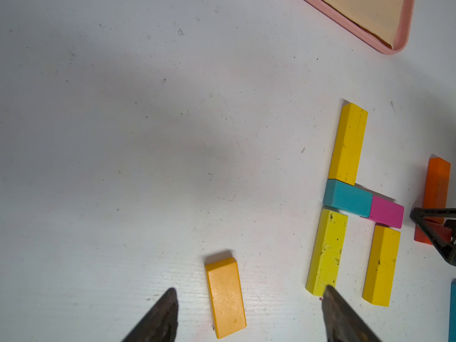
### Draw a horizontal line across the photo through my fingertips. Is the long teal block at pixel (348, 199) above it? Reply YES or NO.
YES

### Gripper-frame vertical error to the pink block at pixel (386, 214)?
down by 65 mm

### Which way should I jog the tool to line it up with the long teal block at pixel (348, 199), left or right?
right

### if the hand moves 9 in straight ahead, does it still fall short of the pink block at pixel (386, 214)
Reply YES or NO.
NO

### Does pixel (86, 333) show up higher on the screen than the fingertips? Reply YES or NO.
NO

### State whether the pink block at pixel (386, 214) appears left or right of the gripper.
right

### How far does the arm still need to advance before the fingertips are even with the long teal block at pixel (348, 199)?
140 mm

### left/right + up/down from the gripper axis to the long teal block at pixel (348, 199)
right by 115 mm and down by 37 mm

